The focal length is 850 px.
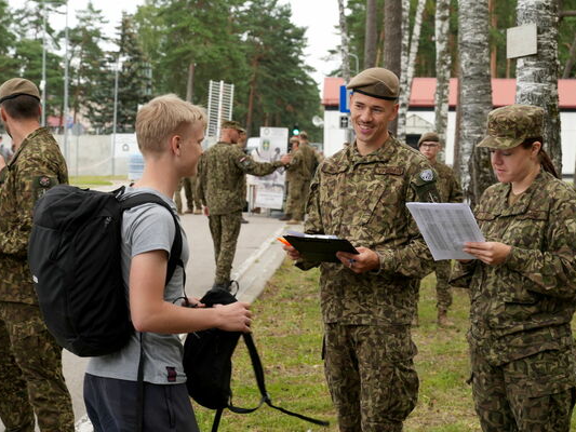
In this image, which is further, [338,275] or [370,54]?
[370,54]

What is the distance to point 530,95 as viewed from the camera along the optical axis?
24.5ft

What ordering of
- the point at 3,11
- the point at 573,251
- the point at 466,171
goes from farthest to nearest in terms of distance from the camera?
the point at 3,11 → the point at 466,171 → the point at 573,251

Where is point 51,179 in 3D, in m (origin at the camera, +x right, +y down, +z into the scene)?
(-1.27, -0.19, 4.60)

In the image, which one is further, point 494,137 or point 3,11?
point 3,11

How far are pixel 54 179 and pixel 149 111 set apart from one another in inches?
67.7

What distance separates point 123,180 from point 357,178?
45614mm

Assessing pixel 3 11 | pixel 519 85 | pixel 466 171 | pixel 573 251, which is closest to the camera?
pixel 573 251

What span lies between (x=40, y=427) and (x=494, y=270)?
8.32 feet

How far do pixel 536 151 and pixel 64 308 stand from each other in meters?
2.32

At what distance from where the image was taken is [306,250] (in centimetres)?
402

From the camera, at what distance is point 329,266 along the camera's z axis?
175 inches

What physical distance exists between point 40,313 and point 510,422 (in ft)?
8.12

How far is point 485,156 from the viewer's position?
8.31m

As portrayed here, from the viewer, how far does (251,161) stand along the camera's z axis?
11426mm

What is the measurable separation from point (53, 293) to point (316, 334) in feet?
19.7

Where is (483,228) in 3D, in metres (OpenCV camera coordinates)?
(0.97, 0.06, 4.20)

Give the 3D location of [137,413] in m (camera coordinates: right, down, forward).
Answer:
(-0.53, 0.69, 3.00)

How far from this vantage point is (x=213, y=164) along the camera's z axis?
11.5 meters

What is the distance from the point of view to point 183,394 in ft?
10.3

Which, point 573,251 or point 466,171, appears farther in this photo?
point 466,171

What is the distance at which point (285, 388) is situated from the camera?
679 centimetres

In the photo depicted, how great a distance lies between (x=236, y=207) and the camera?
11.3 m
